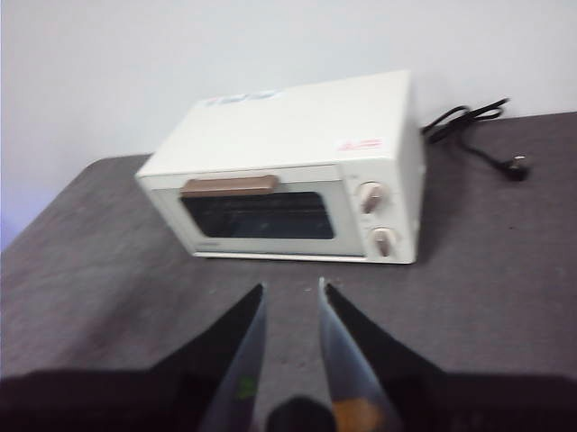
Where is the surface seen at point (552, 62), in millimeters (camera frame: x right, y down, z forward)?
(413, -246, 656)

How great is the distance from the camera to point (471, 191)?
0.643 meters

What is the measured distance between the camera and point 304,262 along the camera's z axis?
632 millimetres

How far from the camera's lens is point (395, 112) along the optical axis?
49.0 centimetres

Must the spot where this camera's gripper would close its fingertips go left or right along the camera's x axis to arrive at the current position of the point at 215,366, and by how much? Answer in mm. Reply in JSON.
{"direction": "left", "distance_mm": 17}

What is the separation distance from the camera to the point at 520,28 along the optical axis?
2.068 ft

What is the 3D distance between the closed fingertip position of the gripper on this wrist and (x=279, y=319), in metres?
0.460

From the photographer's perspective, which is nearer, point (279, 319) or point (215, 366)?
point (215, 366)

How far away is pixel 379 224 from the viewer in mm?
503

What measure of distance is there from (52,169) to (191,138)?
0.817 metres

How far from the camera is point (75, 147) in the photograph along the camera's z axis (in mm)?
1106

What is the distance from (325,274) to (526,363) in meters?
0.273

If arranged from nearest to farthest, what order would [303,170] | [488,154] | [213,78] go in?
1. [303,170]
2. [488,154]
3. [213,78]

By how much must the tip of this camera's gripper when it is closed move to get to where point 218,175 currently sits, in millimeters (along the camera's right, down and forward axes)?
(-99, -80, 395)

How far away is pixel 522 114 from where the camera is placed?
736mm

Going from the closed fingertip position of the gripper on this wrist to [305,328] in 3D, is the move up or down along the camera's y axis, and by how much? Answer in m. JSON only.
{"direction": "down", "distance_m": 0.123}

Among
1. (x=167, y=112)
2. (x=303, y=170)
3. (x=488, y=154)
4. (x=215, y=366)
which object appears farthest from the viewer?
(x=167, y=112)

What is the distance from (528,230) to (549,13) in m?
0.332

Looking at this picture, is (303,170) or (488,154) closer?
(303,170)

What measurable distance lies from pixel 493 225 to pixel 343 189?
0.822 feet

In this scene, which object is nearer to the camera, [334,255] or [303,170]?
[303,170]

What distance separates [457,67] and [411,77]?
20.3 cm

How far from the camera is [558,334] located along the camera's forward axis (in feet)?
1.472

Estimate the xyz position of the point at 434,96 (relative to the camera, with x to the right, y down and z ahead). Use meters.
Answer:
(0.254, -0.217, 0.750)

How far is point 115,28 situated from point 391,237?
702 millimetres

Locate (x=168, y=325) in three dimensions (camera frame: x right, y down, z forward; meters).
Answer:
(-0.193, 0.168, 0.616)

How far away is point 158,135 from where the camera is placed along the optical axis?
1001 millimetres
